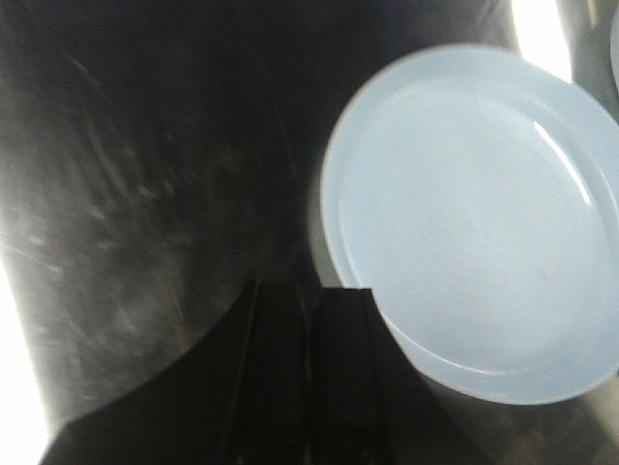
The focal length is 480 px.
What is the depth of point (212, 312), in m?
0.230
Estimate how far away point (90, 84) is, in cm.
25.3
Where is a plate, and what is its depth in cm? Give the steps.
Location: (469, 181)
Edges: (469, 46), (469, 394)
Size in the image = 394 − 46 = 348 px
Actual size ≈ 18.4 cm
Depth = focal length × actual size / size in the image = 480 × 18.4 / 348 = 25.4 cm
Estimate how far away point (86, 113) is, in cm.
24.8
